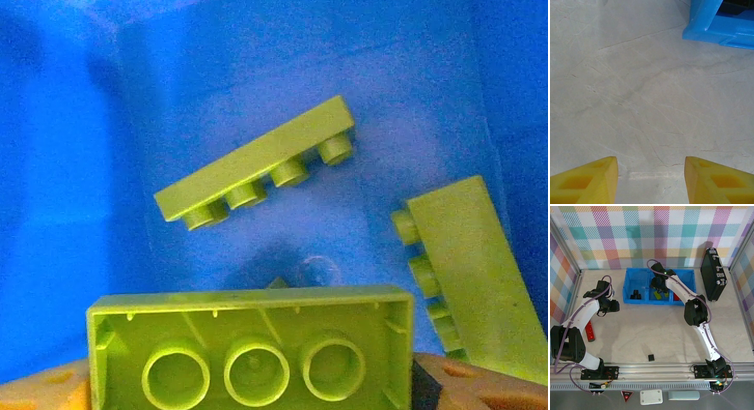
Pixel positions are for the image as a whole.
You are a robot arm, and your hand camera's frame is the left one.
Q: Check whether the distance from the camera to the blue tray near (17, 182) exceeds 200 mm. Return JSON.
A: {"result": false}
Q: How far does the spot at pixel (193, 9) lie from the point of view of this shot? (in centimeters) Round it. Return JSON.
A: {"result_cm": 15}
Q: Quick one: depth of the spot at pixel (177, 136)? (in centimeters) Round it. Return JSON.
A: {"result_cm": 16}
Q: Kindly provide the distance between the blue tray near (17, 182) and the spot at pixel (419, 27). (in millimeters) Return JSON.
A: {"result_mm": 134}
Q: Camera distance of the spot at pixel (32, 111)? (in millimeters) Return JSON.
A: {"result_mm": 122}
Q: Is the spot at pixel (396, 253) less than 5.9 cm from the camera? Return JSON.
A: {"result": false}
